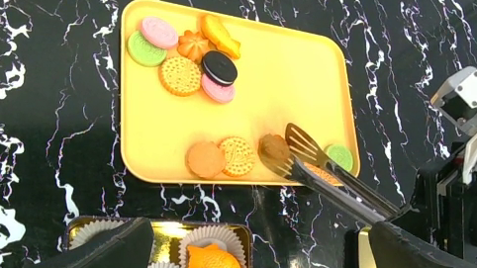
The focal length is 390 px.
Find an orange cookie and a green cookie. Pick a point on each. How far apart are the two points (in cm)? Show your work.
Orange cookie: pixel (238, 150), depth: about 44.9 cm
Green cookie: pixel (147, 54), depth: about 43.4 cm
Difference across the image: about 14.7 cm
Depth difference = 44.9 - 43.4 = 1.5 cm
Total distance = sqrt(difference across the image^2 + depth difference^2) = sqrt(14.7^2 + 1.5^2) = 14.8 cm
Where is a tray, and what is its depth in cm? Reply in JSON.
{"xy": [292, 79], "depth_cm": 52.5}
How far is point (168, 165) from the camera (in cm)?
42.2
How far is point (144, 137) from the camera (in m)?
0.418
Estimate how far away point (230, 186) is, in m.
0.451
